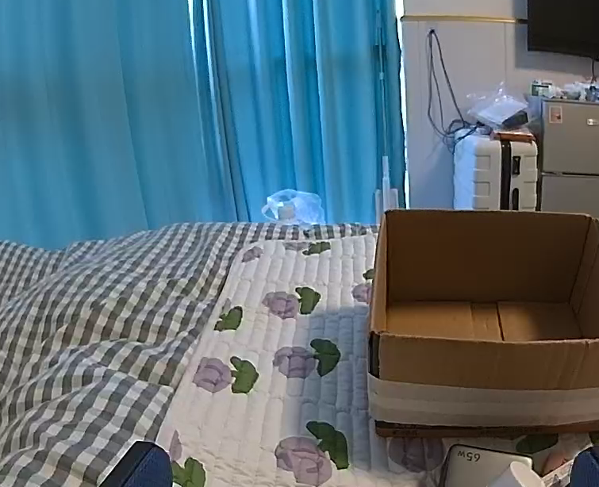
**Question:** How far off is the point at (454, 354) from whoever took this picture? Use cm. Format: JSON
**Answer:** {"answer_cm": 30}

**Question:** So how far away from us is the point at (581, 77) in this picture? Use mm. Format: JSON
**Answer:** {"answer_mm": 1863}

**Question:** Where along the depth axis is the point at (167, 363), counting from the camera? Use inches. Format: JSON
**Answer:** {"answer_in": 16}

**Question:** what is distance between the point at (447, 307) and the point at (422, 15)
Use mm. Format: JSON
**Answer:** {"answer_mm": 1875}

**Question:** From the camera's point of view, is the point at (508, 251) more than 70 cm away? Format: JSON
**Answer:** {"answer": false}

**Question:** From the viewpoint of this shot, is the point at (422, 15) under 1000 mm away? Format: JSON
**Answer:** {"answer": false}

